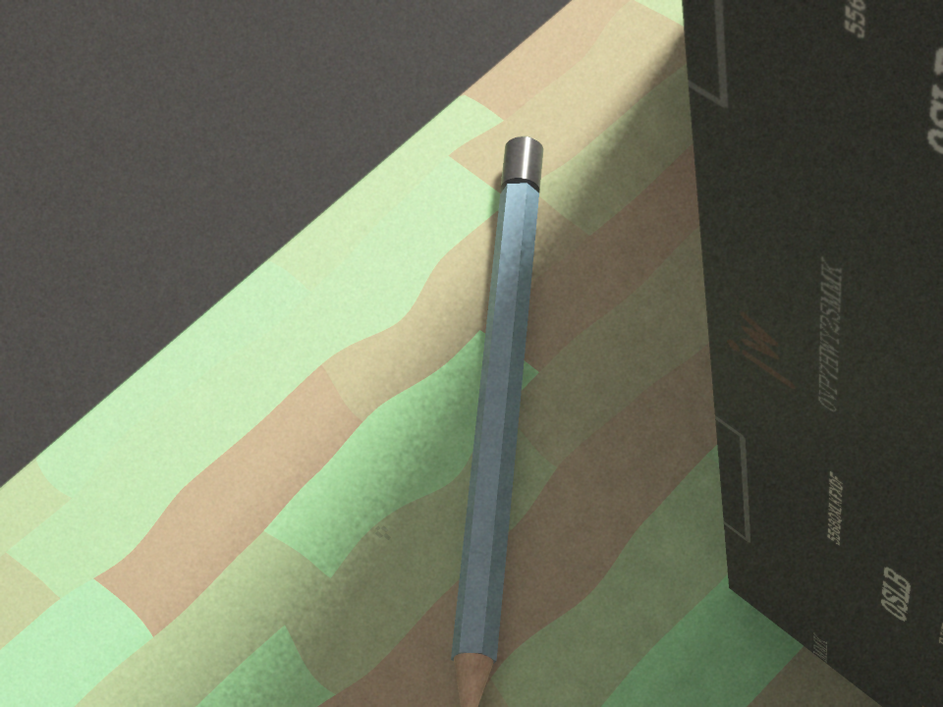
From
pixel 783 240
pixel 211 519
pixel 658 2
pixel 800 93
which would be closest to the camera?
pixel 800 93

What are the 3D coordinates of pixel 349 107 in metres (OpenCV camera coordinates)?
(-0.093, -0.187, 1.307)

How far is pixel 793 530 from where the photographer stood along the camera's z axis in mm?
252

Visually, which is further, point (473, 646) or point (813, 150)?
point (473, 646)

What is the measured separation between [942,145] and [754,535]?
0.386 feet

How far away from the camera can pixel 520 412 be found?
31.8 centimetres

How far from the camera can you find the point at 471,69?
4.291 ft

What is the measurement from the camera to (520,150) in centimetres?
34.1

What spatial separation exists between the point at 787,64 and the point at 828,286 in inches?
1.33

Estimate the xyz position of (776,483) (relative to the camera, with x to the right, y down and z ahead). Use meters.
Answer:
(0.043, 0.018, 0.244)

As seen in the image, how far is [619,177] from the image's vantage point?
34.3cm

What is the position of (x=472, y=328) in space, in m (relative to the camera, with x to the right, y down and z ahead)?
(0.000, -0.005, 0.330)

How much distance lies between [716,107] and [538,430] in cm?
14.0

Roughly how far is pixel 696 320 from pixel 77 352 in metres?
0.960

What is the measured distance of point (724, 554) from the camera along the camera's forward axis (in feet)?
0.974

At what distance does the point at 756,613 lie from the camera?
0.290 meters

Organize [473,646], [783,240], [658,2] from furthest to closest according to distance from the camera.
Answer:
[658,2] > [473,646] > [783,240]

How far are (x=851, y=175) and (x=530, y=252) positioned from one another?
16.1cm

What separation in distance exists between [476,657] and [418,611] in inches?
0.71

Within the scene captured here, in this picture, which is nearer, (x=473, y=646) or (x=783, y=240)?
(x=783, y=240)

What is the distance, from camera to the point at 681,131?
0.347 meters

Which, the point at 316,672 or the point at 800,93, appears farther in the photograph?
the point at 316,672

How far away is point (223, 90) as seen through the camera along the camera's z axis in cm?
133.7
